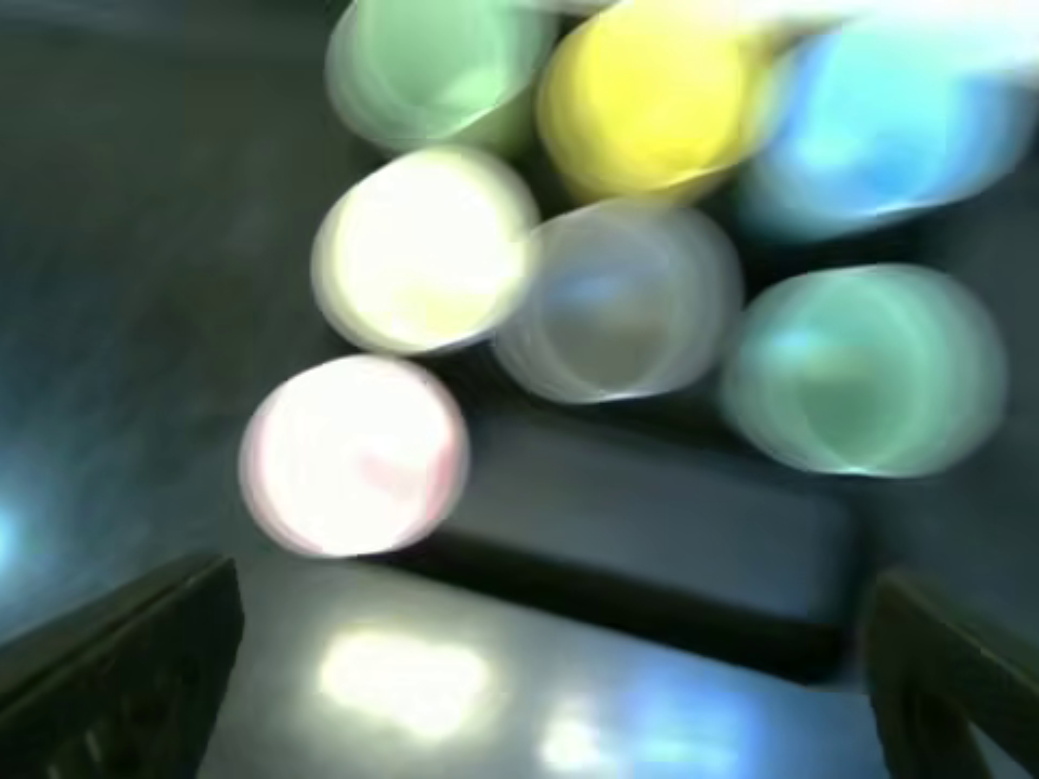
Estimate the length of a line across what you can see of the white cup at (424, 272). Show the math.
Physical size: about 8.6 cm
Edges: (424, 150), (424, 353)
Size in the image = 353 - 150 = 203 px
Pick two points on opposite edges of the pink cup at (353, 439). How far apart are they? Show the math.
Physical size: about 7.1 cm
Edges: (353, 355), (353, 555)
Size in the image = 555 - 355 = 200 px
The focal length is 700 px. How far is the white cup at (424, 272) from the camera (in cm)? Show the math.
Distance = focal length * physical size / size in the image = 700 * 8.6 / 203 = 29.7 cm
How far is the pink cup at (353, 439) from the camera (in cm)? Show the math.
Distance = focal length * physical size / size in the image = 700 * 7.1 / 200 = 24.9 cm
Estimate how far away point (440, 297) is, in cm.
27.7
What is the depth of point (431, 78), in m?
0.293
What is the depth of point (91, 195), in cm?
38.7
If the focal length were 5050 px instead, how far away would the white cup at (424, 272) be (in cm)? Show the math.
Distance = focal length * physical size / size in the image = 5050 * 8.6 / 203 = 213.9 cm
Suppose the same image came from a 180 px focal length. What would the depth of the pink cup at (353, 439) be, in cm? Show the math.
Distance = focal length * physical size / size in the image = 180 * 7.1 / 200 = 6.4 cm
